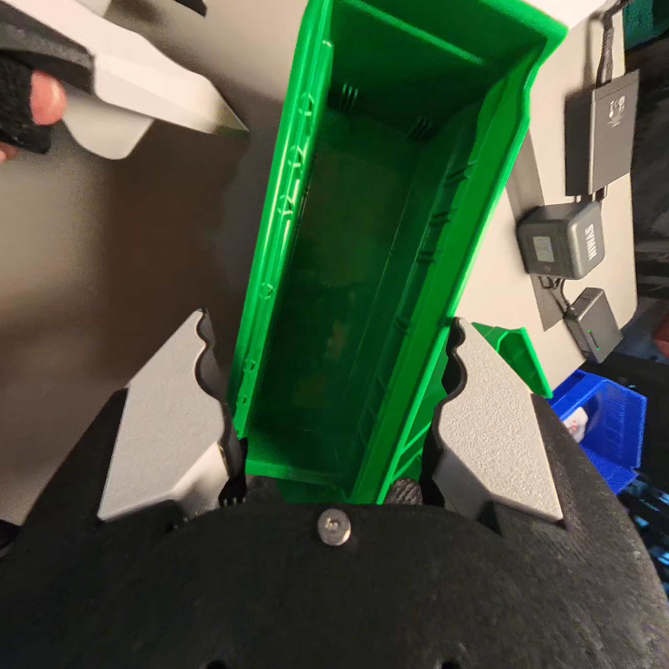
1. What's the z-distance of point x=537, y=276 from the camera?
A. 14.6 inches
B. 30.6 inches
A
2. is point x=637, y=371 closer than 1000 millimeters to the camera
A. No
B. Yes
A
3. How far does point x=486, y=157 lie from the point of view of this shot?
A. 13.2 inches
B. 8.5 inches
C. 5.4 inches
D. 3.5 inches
C
